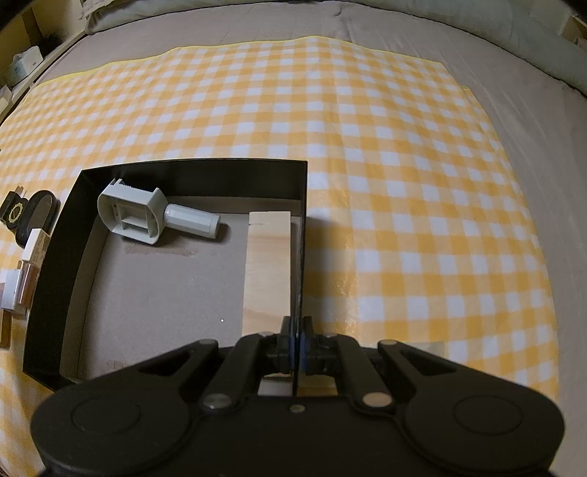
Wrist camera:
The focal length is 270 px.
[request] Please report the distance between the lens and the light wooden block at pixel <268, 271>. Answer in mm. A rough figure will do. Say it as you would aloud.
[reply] one hundred ninety-two millimetres
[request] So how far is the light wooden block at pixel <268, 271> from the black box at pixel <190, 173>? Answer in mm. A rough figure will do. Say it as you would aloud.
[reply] ninety-four millimetres
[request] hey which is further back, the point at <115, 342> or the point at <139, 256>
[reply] the point at <139, 256>
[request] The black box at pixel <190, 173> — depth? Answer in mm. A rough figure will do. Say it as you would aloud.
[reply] one hundred eighty-six millimetres
